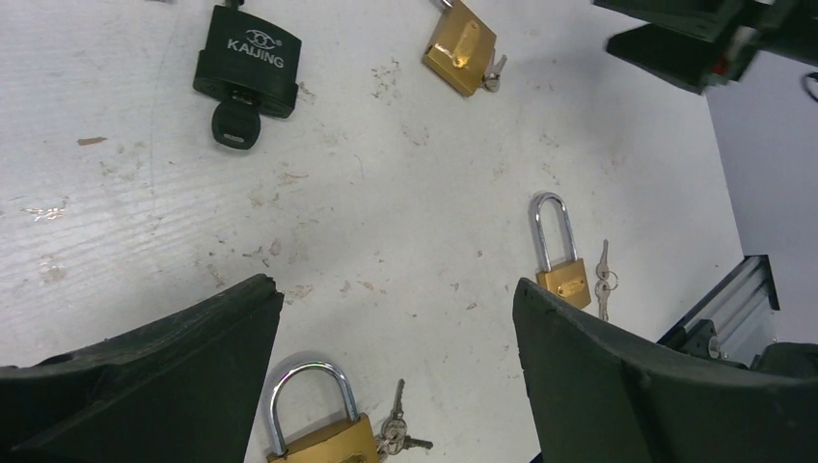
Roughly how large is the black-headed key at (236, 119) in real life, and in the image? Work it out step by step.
True span ≈ 2.6 cm
Endpoints: (228, 147), (242, 104)
Apparent span = sqrt((242 - 228)^2 + (147 - 104)^2) = 45 px
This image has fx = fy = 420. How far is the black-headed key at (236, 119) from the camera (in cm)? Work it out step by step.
Distance from the camera = focal length * true span / apparent span = 420 * 2.6 / 45 = 24.3 cm
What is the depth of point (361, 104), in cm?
30.5
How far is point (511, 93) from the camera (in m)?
0.385
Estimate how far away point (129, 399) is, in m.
0.071
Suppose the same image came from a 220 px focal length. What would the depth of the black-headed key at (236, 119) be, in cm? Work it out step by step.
Distance from the camera = focal length * true span / apparent span = 220 * 2.6 / 45 = 12.7 cm
